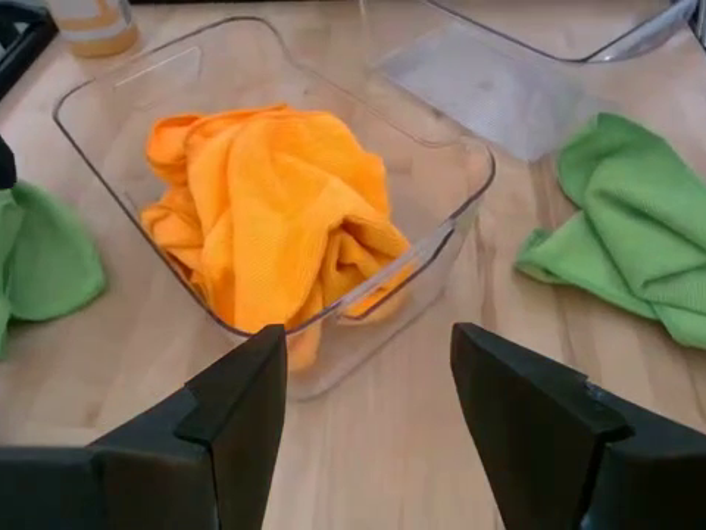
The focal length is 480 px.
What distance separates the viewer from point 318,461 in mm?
266

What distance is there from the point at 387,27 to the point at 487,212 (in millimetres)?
295

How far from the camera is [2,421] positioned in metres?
0.281

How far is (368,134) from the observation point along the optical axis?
1.430 feet

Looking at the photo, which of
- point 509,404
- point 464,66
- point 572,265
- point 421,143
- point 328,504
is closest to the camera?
point 509,404

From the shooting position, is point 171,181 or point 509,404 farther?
point 171,181

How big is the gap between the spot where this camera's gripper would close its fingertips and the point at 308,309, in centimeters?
16.0

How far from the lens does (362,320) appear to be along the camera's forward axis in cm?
31.7

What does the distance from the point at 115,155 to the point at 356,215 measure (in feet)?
0.951

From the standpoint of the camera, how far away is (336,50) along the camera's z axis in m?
0.522

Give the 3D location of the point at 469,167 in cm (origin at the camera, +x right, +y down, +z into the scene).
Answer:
(9.7, -8.2, 40.6)

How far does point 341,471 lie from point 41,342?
8.83 inches

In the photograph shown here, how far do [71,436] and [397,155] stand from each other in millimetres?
321

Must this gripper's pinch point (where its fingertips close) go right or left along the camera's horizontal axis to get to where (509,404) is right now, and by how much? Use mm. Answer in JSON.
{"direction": "right", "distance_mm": 23}

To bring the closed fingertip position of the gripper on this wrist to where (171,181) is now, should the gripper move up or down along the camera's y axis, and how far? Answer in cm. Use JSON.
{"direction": "up", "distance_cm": 7.8}

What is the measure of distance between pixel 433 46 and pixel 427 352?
1.192 feet

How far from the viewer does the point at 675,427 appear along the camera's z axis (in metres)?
0.064

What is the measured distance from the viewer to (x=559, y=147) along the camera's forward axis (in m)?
0.416

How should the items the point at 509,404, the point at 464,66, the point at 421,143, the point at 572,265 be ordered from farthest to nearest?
the point at 464,66 > the point at 421,143 > the point at 572,265 > the point at 509,404

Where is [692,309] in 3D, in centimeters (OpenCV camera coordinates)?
(20.1, 2.7, 29.4)

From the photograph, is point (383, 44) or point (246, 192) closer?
point (246, 192)

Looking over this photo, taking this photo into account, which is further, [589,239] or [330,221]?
[589,239]

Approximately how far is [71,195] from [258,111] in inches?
7.64

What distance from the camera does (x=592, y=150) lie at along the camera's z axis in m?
0.379

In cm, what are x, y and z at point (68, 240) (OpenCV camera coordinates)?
(-22.2, -1.9, 35.6)

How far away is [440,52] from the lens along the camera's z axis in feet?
1.676

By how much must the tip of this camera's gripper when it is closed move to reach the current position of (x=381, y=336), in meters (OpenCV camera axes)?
(0.015, 0.026, 0.204)
